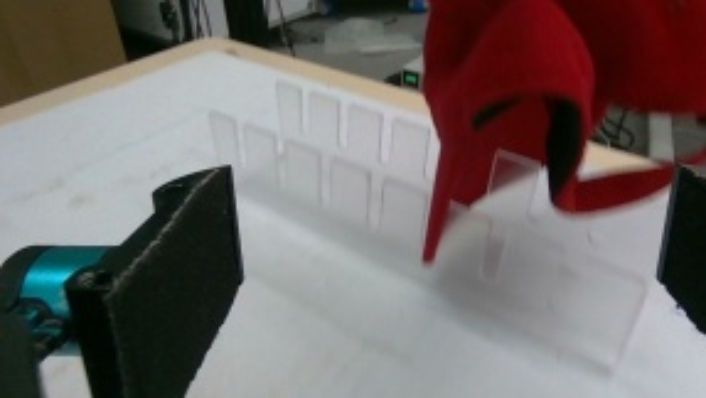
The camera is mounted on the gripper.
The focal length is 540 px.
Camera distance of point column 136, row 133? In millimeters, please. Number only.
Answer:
502
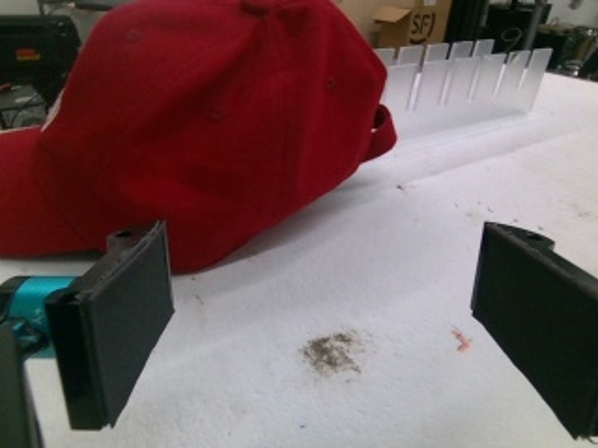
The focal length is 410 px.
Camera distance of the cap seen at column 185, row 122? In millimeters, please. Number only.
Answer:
185
